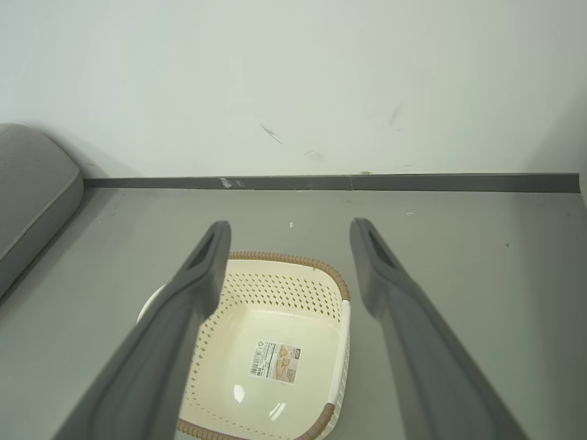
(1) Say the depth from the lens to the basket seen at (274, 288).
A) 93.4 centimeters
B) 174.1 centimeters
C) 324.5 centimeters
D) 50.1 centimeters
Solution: D
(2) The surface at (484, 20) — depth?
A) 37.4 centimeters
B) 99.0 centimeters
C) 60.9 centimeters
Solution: A
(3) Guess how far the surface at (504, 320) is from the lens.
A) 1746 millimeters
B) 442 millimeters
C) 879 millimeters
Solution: B
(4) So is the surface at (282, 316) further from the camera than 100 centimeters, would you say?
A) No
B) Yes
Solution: A
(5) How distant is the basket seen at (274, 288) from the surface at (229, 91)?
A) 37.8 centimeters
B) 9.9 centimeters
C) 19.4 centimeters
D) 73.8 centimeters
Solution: A
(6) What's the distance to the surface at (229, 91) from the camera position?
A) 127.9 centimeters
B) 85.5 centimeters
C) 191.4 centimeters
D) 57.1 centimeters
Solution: D
